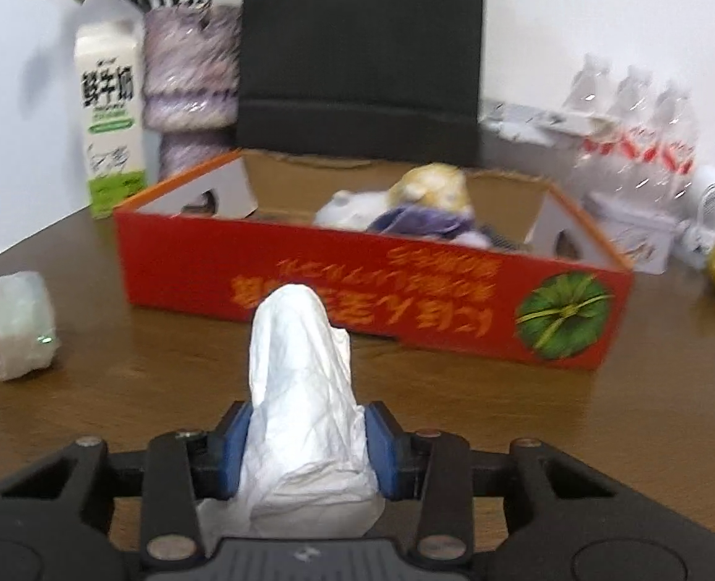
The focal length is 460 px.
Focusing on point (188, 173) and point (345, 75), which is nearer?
point (188, 173)

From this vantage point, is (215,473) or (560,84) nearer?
(215,473)

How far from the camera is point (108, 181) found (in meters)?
0.453

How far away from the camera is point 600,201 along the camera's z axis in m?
0.433

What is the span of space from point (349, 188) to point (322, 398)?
358 mm

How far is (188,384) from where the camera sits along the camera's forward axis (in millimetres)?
226

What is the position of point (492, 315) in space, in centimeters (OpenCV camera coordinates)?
(7.7, 1.4, 25.3)

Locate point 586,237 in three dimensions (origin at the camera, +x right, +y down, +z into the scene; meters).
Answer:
(0.171, -0.040, 0.310)

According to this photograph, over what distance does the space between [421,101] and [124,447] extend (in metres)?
0.389

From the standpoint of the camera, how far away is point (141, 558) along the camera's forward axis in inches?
1.93

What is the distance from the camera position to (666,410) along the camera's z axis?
228mm

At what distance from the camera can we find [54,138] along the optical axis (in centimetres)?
60.2

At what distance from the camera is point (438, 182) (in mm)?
325

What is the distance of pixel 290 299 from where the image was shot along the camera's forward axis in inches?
6.17

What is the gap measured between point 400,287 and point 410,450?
0.161 metres

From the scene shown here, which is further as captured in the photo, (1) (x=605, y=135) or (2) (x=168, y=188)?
(1) (x=605, y=135)

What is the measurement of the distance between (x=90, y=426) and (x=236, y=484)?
0.138 m
